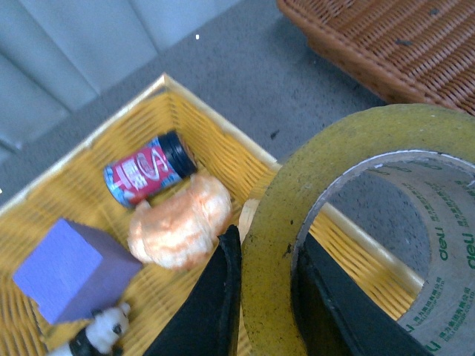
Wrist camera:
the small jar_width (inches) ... 1.6
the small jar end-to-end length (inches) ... 3.1
